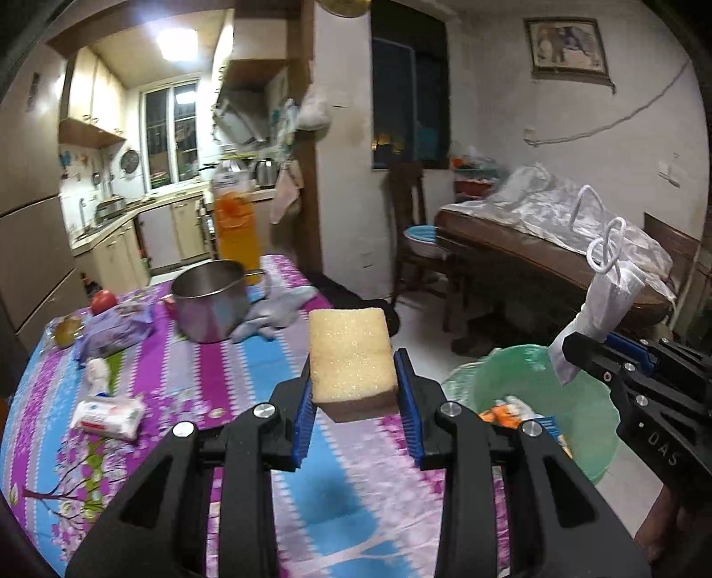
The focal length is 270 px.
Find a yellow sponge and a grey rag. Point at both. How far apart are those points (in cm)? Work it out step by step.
Yellow sponge: at (352, 356), depth ≈ 10.1 cm
Grey rag: at (275, 311), depth ≈ 40.7 cm
Difference in the image plane ≈ 12.6 cm
Depth difference = 40.7 − 10.1 = 30.6 cm
Distance = √(difference in the image plane² + depth difference²) = √(12.6² + 30.6²) = 33.1 cm
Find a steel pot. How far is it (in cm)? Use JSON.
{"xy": [208, 302], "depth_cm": 35.6}
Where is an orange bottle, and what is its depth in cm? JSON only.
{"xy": [235, 222], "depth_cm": 47.9}
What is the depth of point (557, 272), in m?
0.56
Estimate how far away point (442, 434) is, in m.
0.07
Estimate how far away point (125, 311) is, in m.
0.36
